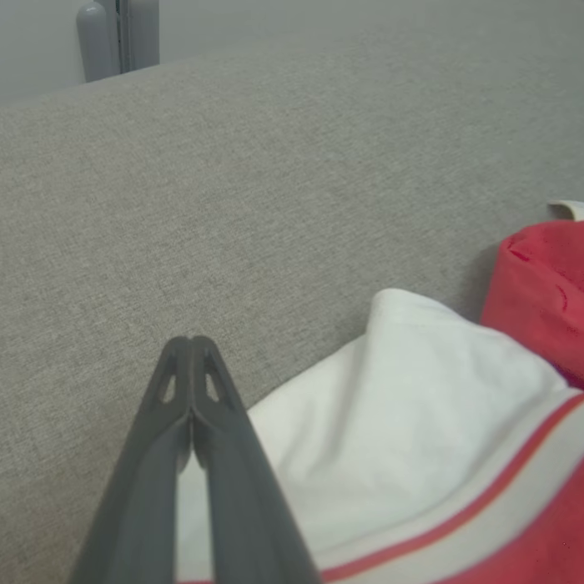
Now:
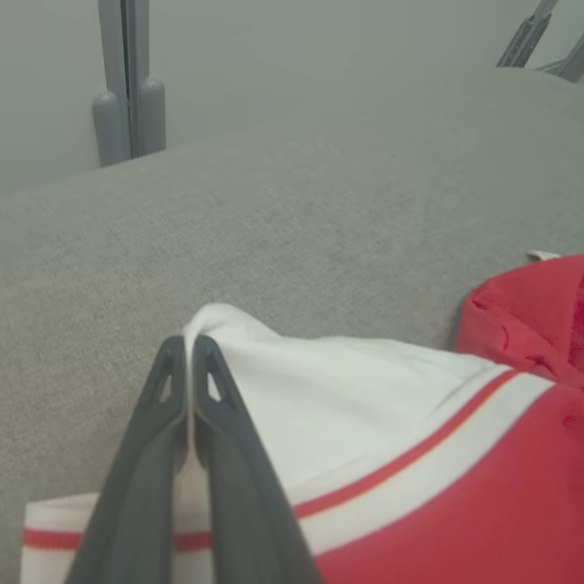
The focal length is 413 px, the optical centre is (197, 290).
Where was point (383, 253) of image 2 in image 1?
[392, 189]
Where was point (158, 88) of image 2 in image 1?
[152, 3]
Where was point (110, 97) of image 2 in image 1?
[97, 9]
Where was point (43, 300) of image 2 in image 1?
[3, 232]
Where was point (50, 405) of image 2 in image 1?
[7, 350]
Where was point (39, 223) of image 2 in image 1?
[2, 143]
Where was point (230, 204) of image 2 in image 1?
[223, 128]
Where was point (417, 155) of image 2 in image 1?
[438, 80]
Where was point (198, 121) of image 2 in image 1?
[196, 41]
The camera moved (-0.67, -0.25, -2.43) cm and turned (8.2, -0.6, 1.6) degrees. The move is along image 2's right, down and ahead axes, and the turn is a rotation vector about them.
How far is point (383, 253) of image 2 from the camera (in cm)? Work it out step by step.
Same point in image 1: (392, 189)
Lens distortion: small
Corrected for the turn = (392, 189) rotated by (-8.2, 0.6, -1.6) degrees = (390, 244)
Parallax in y = 244 − 253 = -9 px, too small to triangulate
Estimated depth ≈ 24.3 cm
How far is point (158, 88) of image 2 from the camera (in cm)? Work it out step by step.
Same point in image 1: (152, 3)
Lens distortion: small
Corrected for the turn = (152, 3) rotated by (-8.2, 0.6, -1.6) degrees = (153, 85)
Parallax in x = 153 − 158 = -5 px, too small to triangulate
Estimated depth ≈ 60.5 cm
